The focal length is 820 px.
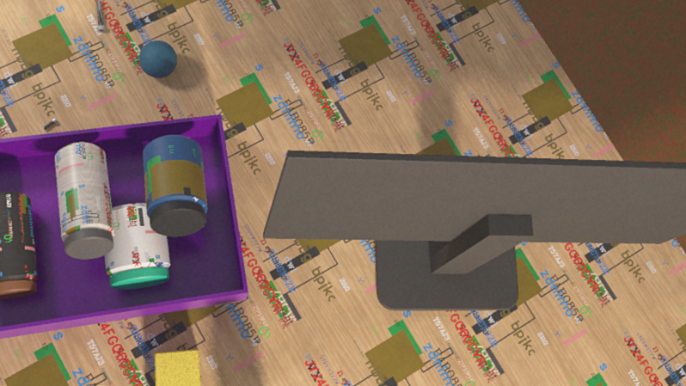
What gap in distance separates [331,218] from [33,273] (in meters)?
0.424

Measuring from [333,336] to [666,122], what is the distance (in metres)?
1.385

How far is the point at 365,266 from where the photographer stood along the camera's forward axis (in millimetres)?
1229

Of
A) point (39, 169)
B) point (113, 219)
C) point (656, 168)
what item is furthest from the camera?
point (39, 169)

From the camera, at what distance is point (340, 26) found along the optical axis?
1.327m

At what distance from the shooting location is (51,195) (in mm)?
1180

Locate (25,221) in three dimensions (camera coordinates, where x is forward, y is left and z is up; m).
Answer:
(1.113, 0.430, -0.038)

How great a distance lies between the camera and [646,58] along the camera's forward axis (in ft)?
7.312

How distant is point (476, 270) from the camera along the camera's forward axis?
48.99 inches

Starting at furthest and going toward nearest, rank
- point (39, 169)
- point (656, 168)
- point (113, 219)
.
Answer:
point (39, 169) > point (113, 219) > point (656, 168)

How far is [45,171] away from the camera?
1.188 meters

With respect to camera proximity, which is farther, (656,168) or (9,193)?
(9,193)

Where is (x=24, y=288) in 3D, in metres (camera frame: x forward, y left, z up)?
(1.086, 0.421, -0.126)

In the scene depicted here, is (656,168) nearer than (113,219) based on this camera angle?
Yes

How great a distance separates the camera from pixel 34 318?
1.132 m

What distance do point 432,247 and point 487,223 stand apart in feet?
0.879

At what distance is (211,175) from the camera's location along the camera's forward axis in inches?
48.24

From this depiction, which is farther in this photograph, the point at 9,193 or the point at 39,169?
the point at 39,169

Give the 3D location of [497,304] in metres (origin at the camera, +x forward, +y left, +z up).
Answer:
(1.235, -0.233, -0.169)

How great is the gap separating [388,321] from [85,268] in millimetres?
443

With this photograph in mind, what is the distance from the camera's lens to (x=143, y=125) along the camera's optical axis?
3.788ft

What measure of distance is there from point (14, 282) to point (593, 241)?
31.11 inches

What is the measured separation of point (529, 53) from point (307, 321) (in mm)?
583
